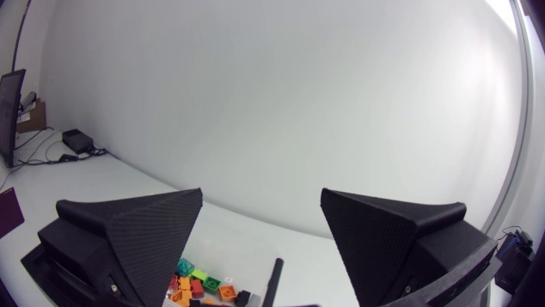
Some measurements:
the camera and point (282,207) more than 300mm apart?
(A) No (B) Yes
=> B
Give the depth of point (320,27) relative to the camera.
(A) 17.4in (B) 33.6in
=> A
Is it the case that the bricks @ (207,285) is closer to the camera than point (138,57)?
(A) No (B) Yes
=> B
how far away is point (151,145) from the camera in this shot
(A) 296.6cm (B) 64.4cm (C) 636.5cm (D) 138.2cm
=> B
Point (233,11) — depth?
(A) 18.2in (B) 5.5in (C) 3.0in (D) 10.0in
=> A
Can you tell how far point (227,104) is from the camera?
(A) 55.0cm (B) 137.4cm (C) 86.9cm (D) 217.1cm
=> A
